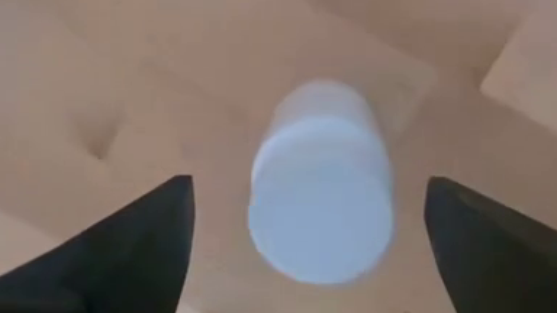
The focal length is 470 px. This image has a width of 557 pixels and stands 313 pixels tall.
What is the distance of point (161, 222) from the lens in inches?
3.19

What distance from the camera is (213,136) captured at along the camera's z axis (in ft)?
0.62

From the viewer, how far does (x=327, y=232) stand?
120 millimetres

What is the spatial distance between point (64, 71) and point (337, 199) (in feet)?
0.42

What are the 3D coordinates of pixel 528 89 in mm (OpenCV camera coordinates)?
(91, -25, 169)

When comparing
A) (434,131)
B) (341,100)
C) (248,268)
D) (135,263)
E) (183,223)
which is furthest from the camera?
(248,268)

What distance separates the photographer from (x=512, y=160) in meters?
0.18

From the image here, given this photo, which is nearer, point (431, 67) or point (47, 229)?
point (431, 67)

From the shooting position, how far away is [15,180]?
0.21 metres

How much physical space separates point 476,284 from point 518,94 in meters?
0.10

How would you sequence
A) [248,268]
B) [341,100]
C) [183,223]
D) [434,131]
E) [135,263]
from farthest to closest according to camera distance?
[248,268] → [434,131] → [341,100] → [183,223] → [135,263]

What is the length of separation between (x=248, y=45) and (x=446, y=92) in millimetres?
75

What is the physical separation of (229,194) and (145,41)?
71 mm

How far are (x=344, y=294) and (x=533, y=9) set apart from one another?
0.445 feet

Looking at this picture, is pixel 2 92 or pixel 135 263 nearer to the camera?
pixel 135 263

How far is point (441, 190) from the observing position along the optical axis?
0.10 metres

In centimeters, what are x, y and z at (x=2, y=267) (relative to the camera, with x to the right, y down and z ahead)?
(-13.2, 5.3, 22.6)

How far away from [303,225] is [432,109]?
0.08 m

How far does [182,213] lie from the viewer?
0.09 meters

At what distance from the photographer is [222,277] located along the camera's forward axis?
21.4 cm

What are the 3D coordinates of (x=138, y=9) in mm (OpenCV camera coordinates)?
(-53, -56, 173)

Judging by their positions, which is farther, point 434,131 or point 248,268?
point 248,268

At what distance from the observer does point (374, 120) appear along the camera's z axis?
0.18 metres
